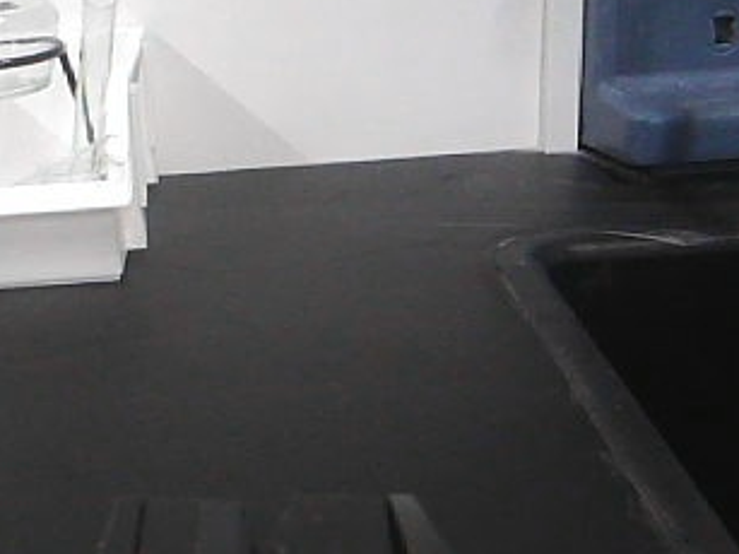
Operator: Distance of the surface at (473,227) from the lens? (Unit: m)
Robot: 0.755 m
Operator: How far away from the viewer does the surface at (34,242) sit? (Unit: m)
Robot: 0.667 m
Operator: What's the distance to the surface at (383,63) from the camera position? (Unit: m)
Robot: 0.874 m
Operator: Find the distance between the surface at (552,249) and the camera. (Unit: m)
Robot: 0.717 m
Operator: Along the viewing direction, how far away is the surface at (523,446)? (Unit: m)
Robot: 0.507 m
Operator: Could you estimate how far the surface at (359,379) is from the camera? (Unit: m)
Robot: 0.567 m
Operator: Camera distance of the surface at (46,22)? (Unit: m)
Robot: 0.695 m
